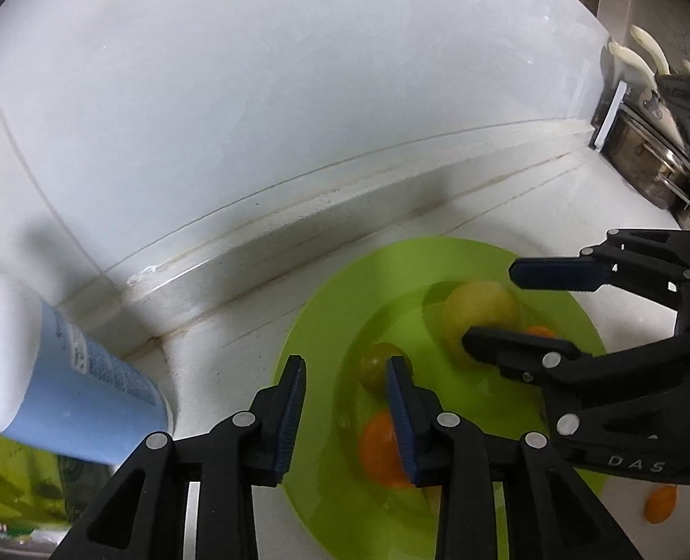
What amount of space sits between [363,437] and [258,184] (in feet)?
0.47

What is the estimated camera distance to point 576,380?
71 millimetres

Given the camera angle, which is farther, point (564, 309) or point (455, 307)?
point (564, 309)

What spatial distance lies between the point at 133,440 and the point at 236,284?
0.387 ft

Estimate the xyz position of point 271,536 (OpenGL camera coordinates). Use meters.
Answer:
(-0.039, -0.136, -0.110)

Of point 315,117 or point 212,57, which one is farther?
point 315,117

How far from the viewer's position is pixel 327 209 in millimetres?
186

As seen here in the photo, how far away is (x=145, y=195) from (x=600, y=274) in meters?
0.23

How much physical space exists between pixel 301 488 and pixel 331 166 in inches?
7.18

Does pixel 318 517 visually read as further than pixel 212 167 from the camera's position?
No

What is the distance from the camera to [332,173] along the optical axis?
0.18 metres

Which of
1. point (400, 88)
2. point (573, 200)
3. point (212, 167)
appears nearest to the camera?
point (212, 167)

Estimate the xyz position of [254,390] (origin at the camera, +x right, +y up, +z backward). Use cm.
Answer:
(-5.4, -6.5, -16.0)

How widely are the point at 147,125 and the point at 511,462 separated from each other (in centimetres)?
18.2

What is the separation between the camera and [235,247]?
0.17 metres

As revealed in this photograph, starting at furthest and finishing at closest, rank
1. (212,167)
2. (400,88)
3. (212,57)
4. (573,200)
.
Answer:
(573,200) → (400,88) → (212,167) → (212,57)

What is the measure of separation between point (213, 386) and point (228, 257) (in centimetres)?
7.9

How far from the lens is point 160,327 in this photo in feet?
0.56

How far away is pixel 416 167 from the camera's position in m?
0.21

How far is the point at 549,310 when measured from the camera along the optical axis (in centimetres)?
17.1

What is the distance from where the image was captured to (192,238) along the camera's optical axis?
157 millimetres

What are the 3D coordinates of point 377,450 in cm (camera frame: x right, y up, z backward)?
(1.3, -7.0, -10.7)

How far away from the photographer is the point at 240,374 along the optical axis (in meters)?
0.17
